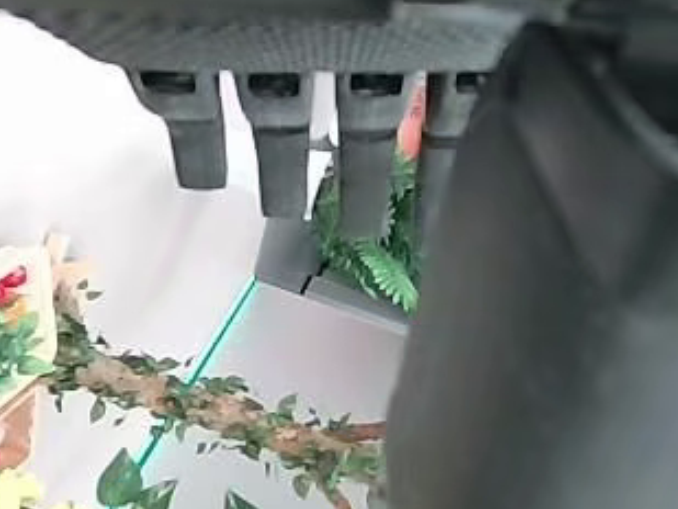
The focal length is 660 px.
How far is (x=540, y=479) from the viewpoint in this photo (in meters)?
0.061

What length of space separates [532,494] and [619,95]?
3.6 centimetres

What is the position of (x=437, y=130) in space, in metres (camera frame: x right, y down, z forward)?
(0.020, -0.025, 0.135)

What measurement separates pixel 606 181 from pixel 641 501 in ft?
0.093

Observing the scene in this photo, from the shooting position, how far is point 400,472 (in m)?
0.076

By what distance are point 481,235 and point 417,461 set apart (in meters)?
0.027

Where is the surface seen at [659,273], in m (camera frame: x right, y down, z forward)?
(0.024, 0.001, 0.050)

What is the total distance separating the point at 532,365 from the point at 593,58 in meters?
0.025

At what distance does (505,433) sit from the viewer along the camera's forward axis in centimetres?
6.2

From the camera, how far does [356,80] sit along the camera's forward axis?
4.59 inches

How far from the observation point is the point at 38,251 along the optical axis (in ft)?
4.429

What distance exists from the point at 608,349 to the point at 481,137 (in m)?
0.022

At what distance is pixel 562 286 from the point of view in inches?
2.17

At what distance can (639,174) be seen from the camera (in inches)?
1.98

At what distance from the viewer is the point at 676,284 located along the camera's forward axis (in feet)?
0.164

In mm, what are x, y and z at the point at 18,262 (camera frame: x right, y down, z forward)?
(-622, 14, 1282)

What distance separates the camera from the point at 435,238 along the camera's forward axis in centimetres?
7.1

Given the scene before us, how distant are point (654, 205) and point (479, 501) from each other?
0.033 m
